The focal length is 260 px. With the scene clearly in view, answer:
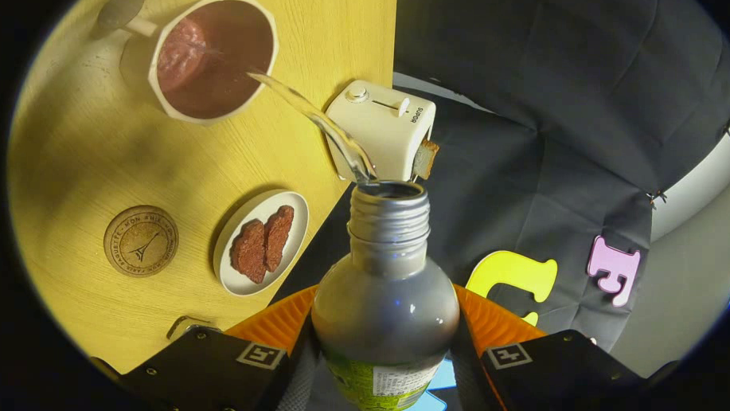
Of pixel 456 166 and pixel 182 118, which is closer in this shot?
pixel 182 118

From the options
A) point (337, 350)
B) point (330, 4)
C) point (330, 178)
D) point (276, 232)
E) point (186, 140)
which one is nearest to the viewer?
point (337, 350)

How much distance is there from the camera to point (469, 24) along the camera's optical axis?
22.08 inches

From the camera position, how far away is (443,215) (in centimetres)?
70.6

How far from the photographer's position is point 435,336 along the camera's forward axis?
0.297ft

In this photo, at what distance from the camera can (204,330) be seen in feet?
0.257

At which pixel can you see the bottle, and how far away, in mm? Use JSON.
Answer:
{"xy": [385, 303], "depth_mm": 90}

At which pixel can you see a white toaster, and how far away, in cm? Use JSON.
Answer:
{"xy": [384, 127], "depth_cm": 36.7}

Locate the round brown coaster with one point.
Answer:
(142, 240)

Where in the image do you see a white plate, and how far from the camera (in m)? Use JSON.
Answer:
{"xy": [263, 243], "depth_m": 0.380}

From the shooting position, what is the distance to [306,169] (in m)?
0.456

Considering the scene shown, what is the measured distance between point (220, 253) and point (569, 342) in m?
0.338

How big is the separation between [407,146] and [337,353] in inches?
12.80

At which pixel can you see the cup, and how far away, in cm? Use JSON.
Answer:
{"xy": [216, 58], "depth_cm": 14.9}

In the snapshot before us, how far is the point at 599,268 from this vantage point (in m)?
0.624

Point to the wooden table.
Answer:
(113, 152)

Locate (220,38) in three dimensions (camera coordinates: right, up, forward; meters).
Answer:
(-0.113, 0.137, 0.132)

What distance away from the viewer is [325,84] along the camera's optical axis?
37.7 centimetres

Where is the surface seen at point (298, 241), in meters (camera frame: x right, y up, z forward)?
(-0.124, -0.078, 0.469)

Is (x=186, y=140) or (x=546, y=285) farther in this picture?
(x=546, y=285)

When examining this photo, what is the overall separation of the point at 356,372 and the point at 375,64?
1.941 ft

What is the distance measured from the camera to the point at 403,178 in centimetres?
42.8

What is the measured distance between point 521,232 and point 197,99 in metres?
0.818
